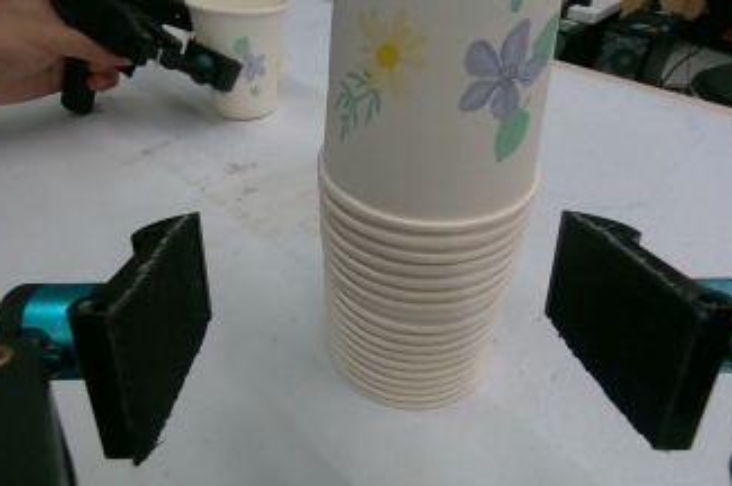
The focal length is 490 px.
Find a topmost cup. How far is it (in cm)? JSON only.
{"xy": [440, 66], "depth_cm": 11.2}
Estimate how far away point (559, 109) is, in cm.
39.6
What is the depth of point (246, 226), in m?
0.287
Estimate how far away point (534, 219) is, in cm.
28.8
